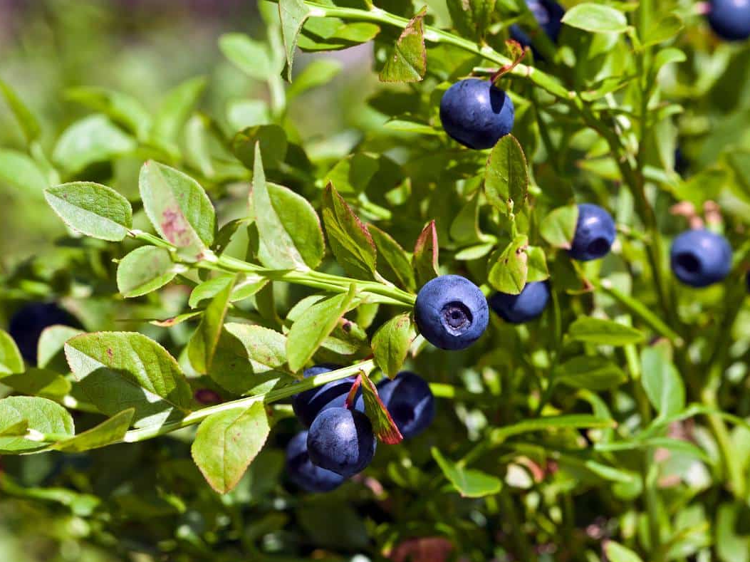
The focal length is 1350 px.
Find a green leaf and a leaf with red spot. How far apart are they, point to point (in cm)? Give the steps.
Green leaf: at (129, 377), depth ≈ 14.9 cm
Leaf with red spot: at (378, 413), depth ≈ 14.4 cm
Difference in the image plane ≈ 2.8 cm
Depth difference = 14.9 - 14.4 = 0.5 cm
Distance = √(difference in the image plane² + depth difference²) = √(2.8² + 0.5²) = 2.8 cm
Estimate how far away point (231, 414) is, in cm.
14.6
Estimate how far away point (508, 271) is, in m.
0.15
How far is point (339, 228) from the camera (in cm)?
14.8
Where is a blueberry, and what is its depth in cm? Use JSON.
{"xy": [451, 312], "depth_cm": 14.2}
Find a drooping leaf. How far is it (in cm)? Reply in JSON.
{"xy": [11, 419], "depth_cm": 14.6}
